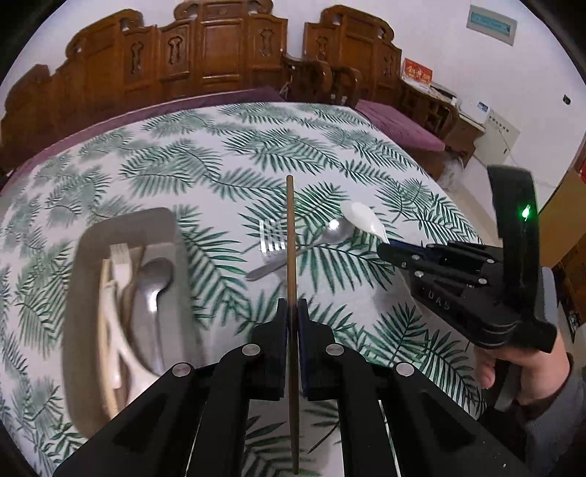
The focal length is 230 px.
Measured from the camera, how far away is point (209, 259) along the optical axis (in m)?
0.230

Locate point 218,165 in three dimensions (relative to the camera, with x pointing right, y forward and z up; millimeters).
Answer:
(-120, 332, 135)

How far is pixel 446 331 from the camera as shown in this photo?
210mm

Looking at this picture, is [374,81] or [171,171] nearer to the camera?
[171,171]

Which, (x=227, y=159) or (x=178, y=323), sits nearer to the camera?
(x=178, y=323)

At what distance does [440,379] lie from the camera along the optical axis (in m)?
0.175

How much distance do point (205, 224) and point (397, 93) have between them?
1.601 meters

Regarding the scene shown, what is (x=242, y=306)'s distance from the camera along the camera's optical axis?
0.205 metres

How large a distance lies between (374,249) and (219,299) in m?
0.190

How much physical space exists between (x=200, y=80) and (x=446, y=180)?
175.7 centimetres

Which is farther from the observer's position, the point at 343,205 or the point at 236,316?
the point at 343,205

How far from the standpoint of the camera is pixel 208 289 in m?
0.210

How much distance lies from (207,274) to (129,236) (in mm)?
103

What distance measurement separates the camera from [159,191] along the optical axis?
0.927 feet

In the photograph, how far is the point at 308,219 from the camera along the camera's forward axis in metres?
0.284

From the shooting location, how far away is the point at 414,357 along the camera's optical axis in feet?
0.625

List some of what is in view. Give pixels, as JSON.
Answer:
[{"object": "grey utensil tray", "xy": [73, 293]}, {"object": "wooden chopstick", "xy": [290, 235]}]

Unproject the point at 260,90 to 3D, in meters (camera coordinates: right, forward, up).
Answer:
(-0.170, 0.967, 0.842)
